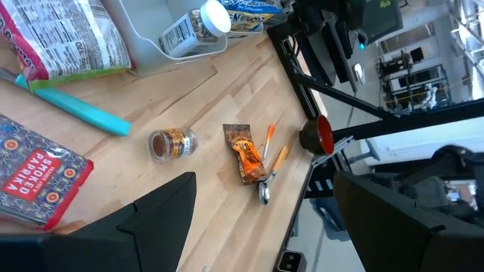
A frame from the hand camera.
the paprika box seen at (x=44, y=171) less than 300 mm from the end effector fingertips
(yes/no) yes
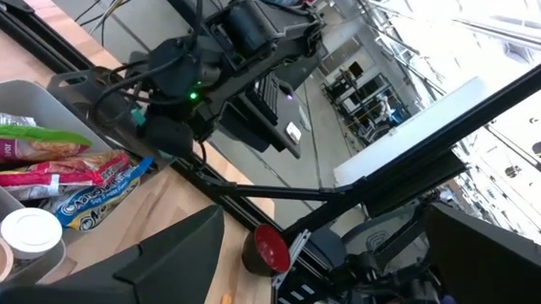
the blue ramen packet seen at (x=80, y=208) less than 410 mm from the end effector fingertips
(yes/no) yes
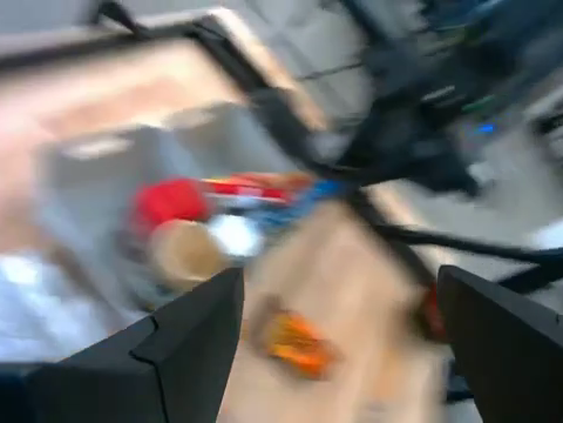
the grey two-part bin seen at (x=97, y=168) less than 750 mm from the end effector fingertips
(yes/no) yes
